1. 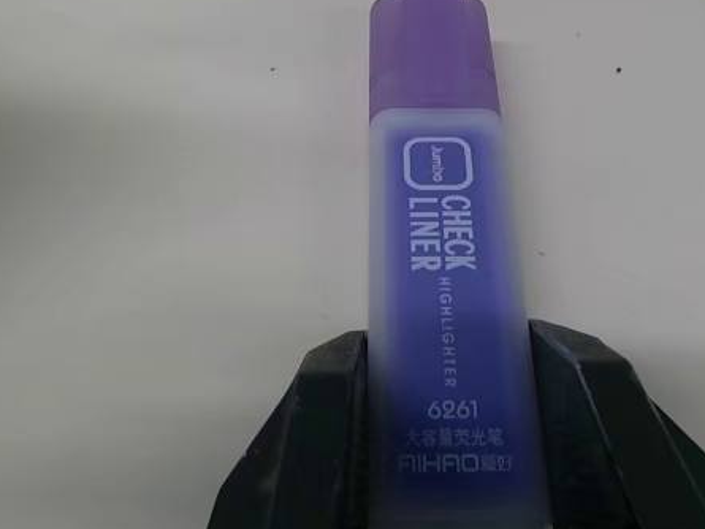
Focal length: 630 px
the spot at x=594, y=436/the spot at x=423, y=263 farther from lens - the spot at x=423, y=263
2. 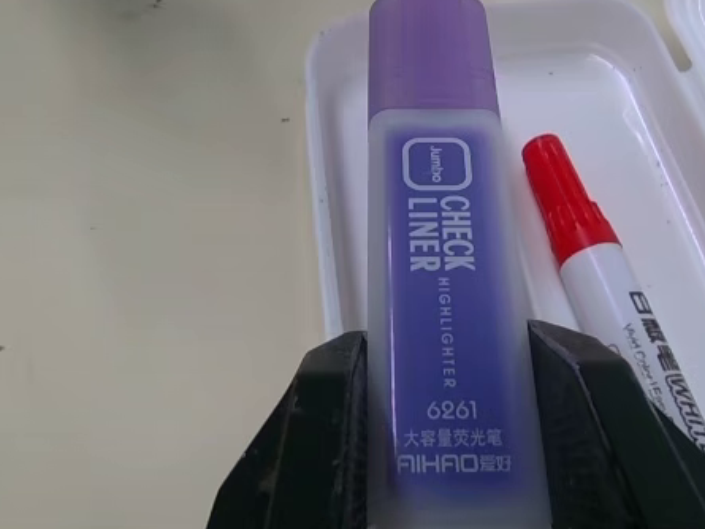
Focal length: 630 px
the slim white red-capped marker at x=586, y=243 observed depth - 131 mm
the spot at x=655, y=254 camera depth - 138 mm
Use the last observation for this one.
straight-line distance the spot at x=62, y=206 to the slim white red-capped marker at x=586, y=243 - 124 mm
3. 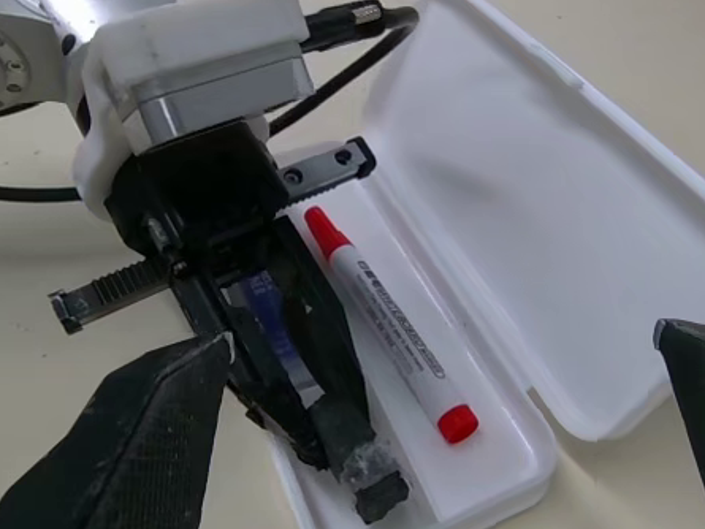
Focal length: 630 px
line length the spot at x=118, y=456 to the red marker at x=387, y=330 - 184 mm
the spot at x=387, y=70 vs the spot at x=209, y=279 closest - the spot at x=209, y=279
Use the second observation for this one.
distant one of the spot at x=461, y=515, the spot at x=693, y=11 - the spot at x=693, y=11
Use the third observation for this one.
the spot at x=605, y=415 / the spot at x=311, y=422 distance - 100 mm
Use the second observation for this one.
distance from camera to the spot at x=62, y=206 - 156 mm
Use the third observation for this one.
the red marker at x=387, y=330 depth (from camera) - 244 mm
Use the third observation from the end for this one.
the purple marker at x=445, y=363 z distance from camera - 85 mm
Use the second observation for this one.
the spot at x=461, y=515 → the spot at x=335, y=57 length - 128 mm
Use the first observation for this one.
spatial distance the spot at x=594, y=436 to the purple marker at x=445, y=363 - 24 mm
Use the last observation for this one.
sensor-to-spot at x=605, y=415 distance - 204 mm
